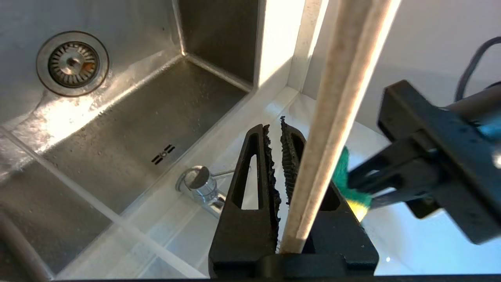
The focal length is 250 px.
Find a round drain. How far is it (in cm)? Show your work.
Position in the image: (72, 59)
Edge pixels: (72, 31), (72, 96)
Size in pixels = 96 - 31 = 65 px
Actual size ≈ 11.1 cm
Depth = focal length × actual size / size in pixels = 250 × 11.1 / 65 = 42.7 cm
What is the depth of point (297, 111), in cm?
71.9
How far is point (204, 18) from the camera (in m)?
0.526
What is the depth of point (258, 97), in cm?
61.9
